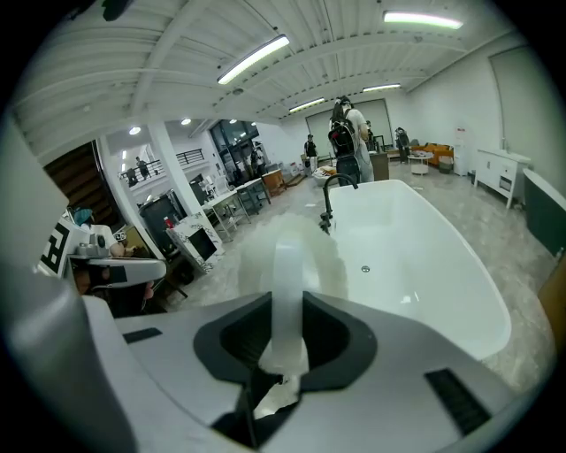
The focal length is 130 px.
Prompt: How far off is the surface at (195, 297) from the black faucet at (327, 199)? Report lengths in feet. A rough figure will do. Number only.
Response: 6

Prompt: How far off is the surface at (314, 140) from the surface at (385, 272)? Report lengths in feet. A rough figure will do. Number only.
Response: 20

Prompt: How far off is the surface at (252, 225) from the surface at (260, 183)? Report lengths in feet. A rough figure will do. Number only.
Response: 4

Prompt: How far off is the surface at (232, 237) from the surface at (223, 226)? Report lengths in feet. A rough figure will do. Number only.
Response: 1

